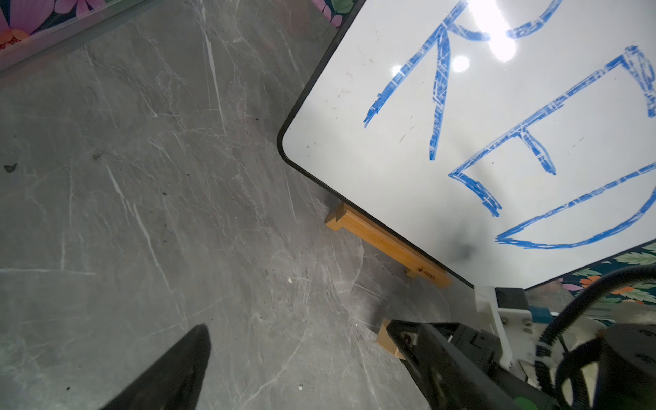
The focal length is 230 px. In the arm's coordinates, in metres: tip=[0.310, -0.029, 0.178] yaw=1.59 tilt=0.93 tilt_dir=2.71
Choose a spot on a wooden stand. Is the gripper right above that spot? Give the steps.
Wooden stand: pixel (344, 217)
Going straight down, the gripper lands at: (234, 310)
Gap right in the picture ≈ 0.098 m
Gap up in the picture ≈ 0.090 m
Picture right, in the arm's axes = (cos(yaw), sin(yaw)) = (cos(1.59), sin(1.59)) = (-0.019, 1.000)
Picture up, in the arm's axes = (-sin(yaw), cos(yaw)) = (-1.000, -0.019)
Move = gap right × picture right + gap up × picture up = 0.098 × (-0.019, 1.000) + 0.090 × (-1.000, -0.019) = (-0.092, 0.096) m
Goal = tip + move = (0.310, -0.029) + (-0.092, 0.096) = (0.218, 0.067) m
Length of the move = √((-0.092)² + 0.096²) = 0.133 m
Lined up (within 0.02 m)? 0.133 ≥ 0.02, so no
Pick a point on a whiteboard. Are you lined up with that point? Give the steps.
Whiteboard: pixel (500, 160)
Going straight down, the gripper lands at: (234, 310)
Gap right in the picture ≈ 0.198 m
Gap up in the picture ≈ 0.127 m
Picture right, in the arm's axes = (cos(yaw), sin(yaw)) = (cos(1.59), sin(1.59)) = (-0.019, 1.000)
Picture up, in the arm's axes = (-sin(yaw), cos(yaw)) = (-1.000, -0.019)
Move = gap right × picture right + gap up × picture up = 0.198 × (-0.019, 1.000) + 0.127 × (-1.000, -0.019) = (-0.131, 0.196) m
Goal = tip + move = (0.310, -0.029) + (-0.131, 0.196) = (0.179, 0.167) m
Length of the move = √((-0.131)² + 0.196²) = 0.236 m
Lined up (within 0.02 m)? 0.236 ≥ 0.02, so no
